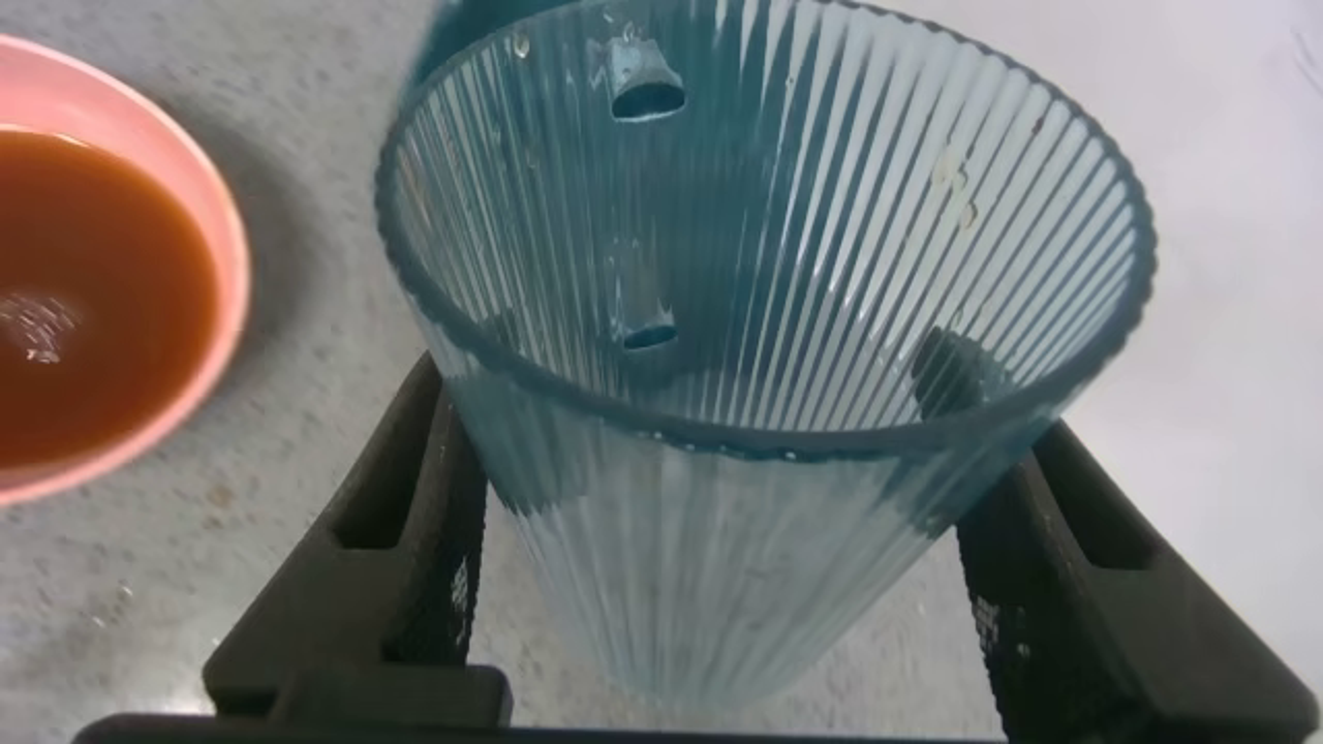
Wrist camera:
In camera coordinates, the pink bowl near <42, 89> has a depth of 22 cm.
